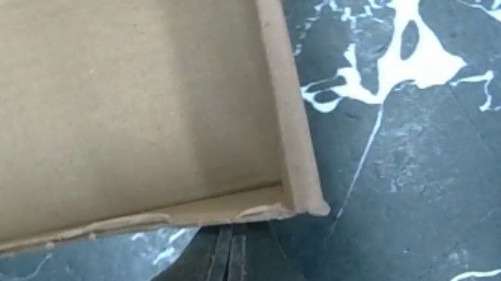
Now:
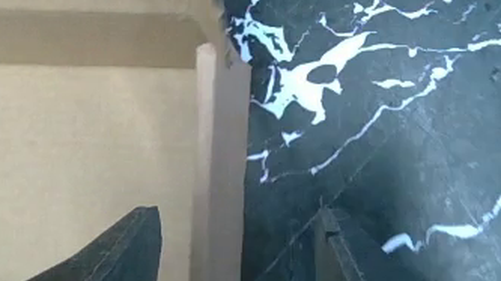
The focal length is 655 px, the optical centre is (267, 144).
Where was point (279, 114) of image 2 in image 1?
out of view
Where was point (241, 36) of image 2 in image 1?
out of view
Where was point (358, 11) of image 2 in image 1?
out of view
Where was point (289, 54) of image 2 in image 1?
out of view
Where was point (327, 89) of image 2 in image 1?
out of view
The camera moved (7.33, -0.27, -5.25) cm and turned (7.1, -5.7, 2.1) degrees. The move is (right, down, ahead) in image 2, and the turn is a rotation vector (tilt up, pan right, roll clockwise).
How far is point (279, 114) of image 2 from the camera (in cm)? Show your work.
In image 1: out of view, so can't triangulate
Estimated depth ~ 21.3 cm
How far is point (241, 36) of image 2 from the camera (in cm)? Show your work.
In image 1: out of view, so can't triangulate
Estimated depth ~ 21.6 cm
